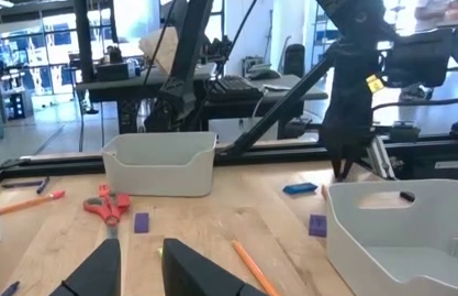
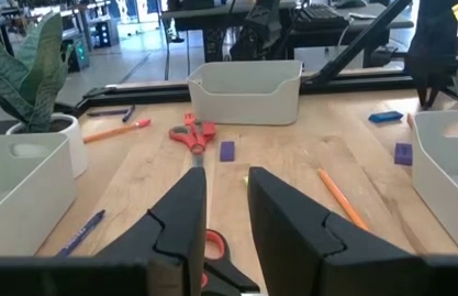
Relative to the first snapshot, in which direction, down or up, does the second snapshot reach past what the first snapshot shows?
down
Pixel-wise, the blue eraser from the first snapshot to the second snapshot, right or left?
right
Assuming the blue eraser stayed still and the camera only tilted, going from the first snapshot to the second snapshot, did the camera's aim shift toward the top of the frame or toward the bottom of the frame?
toward the bottom of the frame
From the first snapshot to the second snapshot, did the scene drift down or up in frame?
up
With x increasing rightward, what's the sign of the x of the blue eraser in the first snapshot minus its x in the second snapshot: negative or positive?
negative
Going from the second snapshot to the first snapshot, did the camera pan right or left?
right
